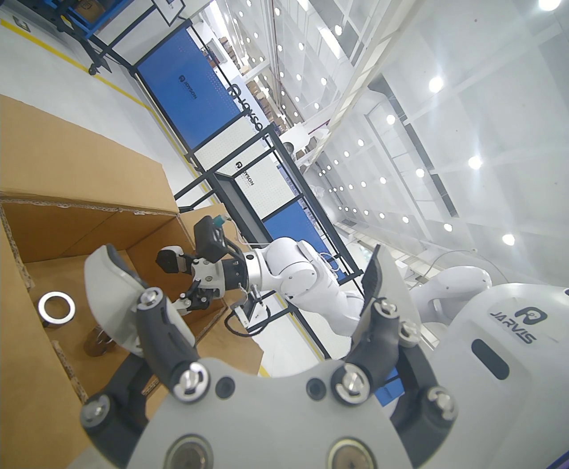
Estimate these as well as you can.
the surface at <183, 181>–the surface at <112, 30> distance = 1.89 metres
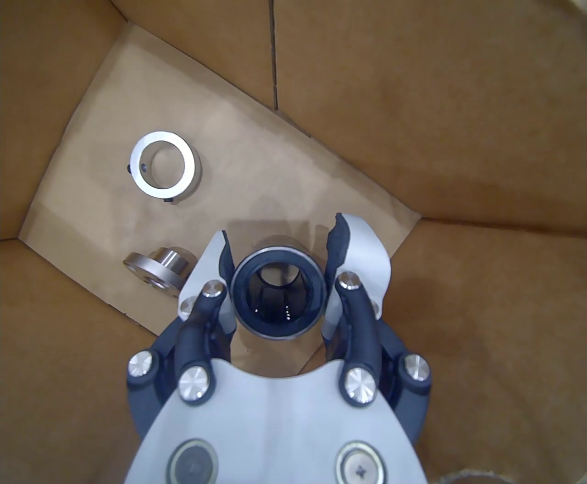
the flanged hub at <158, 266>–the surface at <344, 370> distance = 0.13 metres
